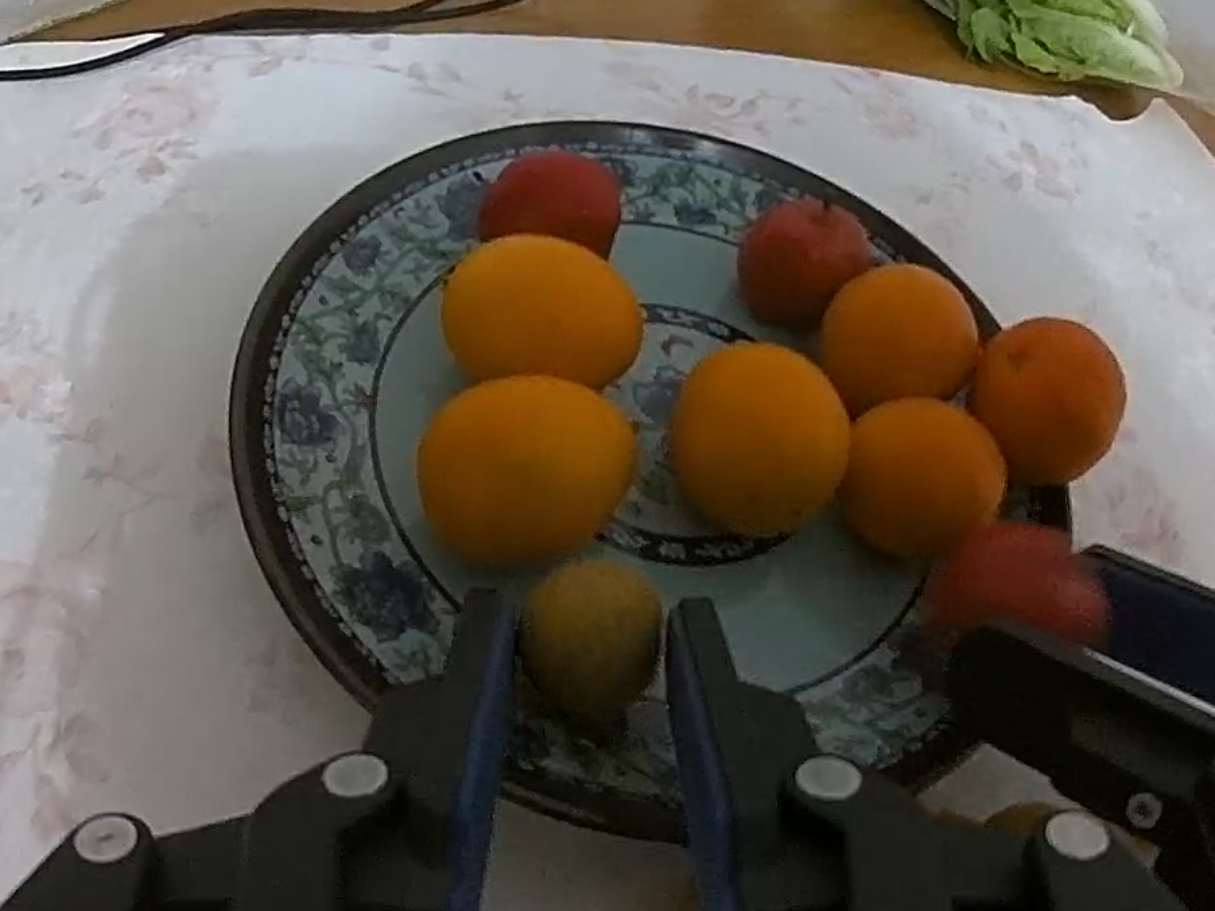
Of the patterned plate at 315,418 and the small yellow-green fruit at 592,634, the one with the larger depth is the patterned plate.
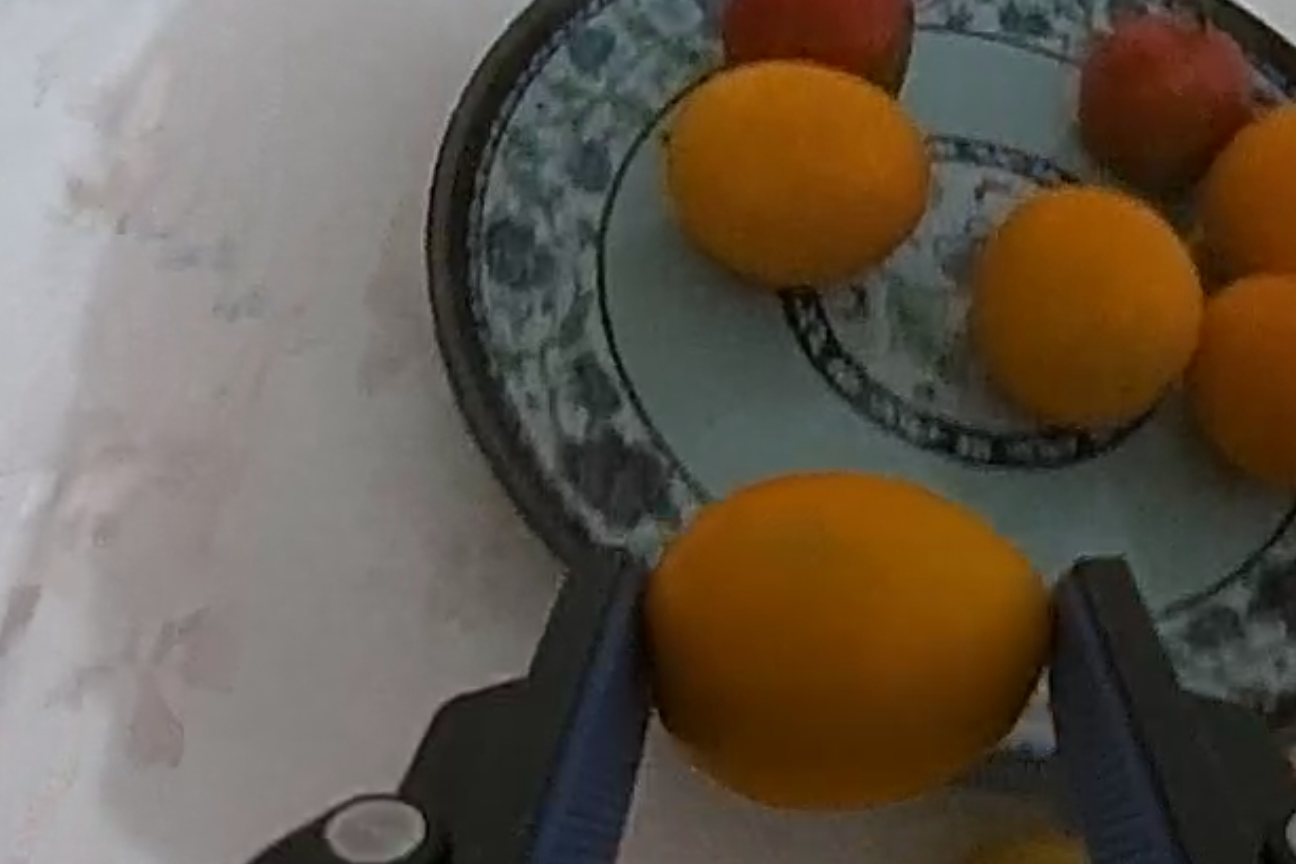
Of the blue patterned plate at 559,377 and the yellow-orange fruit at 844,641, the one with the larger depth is the blue patterned plate.
